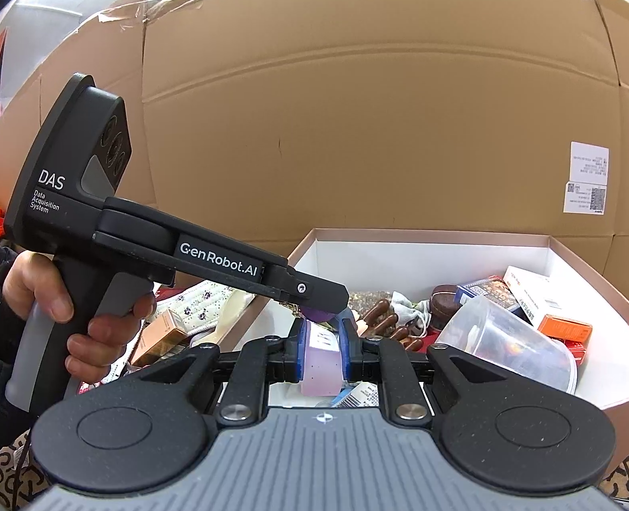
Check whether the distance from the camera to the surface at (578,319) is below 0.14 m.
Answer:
Nope.
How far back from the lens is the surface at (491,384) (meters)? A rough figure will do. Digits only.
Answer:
0.06
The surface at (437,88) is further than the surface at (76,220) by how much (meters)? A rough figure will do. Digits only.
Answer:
0.17
